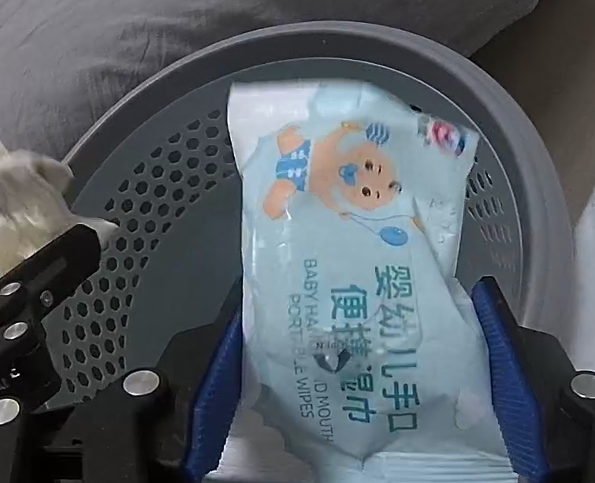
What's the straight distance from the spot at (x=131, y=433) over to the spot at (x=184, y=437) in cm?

about 0.9 centimeters

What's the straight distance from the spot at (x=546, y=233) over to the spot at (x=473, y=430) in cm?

about 7.5 centimeters

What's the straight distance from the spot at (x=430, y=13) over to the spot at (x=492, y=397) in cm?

about 45.4 centimeters

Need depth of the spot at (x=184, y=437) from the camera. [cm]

about 7.6 centimeters

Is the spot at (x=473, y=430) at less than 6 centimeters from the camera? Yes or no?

no

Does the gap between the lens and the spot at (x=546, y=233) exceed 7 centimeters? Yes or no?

yes

